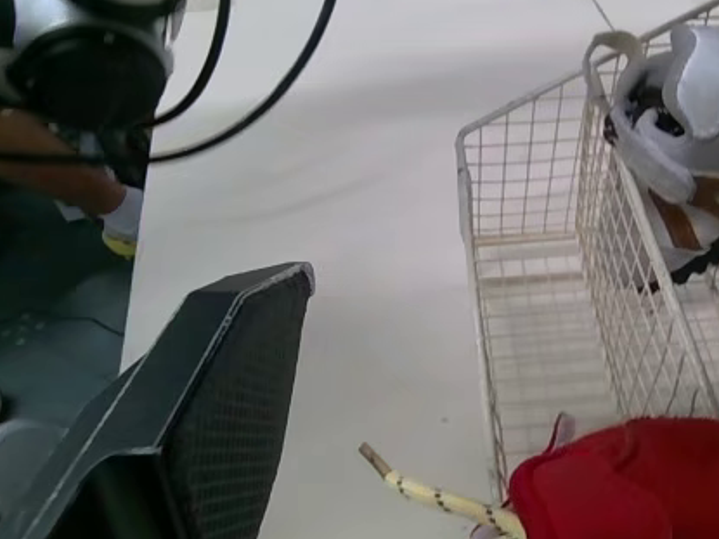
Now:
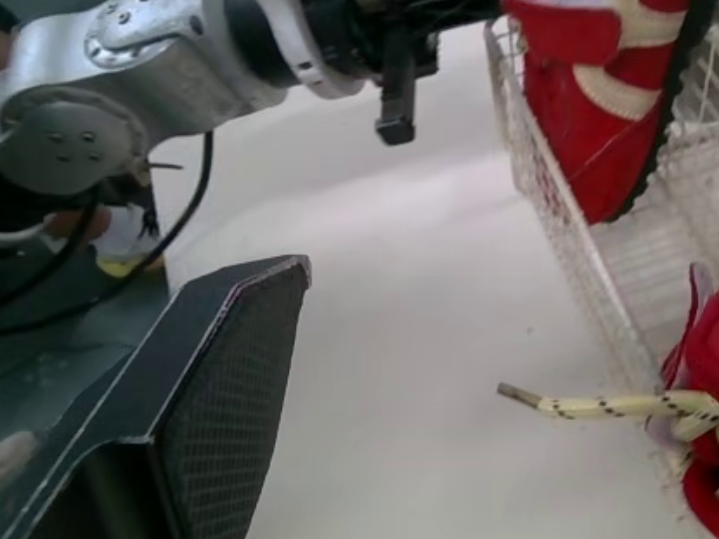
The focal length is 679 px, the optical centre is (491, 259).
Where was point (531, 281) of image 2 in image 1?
[457, 372]
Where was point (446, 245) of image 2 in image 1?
[390, 319]
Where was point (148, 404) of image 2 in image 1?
on the gripper
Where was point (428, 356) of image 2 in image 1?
[345, 422]
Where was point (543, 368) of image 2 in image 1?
[444, 458]
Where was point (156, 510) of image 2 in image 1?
on the gripper
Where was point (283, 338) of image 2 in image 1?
on the gripper
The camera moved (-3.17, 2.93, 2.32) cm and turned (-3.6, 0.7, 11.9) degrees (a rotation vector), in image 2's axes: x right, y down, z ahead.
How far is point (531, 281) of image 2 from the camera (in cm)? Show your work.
In image 1: (457, 372)
Lens distortion: small
With the camera's turn undone = (457, 372) rotated by (3.6, -0.7, -11.9) degrees = (469, 334)
Shift in x = 469 − 531 = -62 px
Pixels from centre = 469 − 491 = -22 px
Depth = (focal length × move right − pixels from centre × move ahead) / shift = (679 × (-3.17) − (-22) × 2.32) / (-62) = (-2152.43 − (-51.04)) / (-62) = -2101.39 / (-62) = 33.9 cm
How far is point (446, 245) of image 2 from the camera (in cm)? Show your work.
In image 1: (390, 319)
Lens distortion: small
With the camera's turn undone = (390, 319) rotated by (3.6, -0.7, -11.9) degrees = (392, 297)
Shift in x = 392 − 446 = -54 px
Pixels from centre = 392 − 491 = -99 px
Depth = (focal length × move right − pixels from centre × move ahead) / shift = (679 × (-3.17) − (-99) × 2.32) / (-54) = (-2152.43 − (-229.68)) / (-54) = -1922.75 / (-54) = 35.6 cm
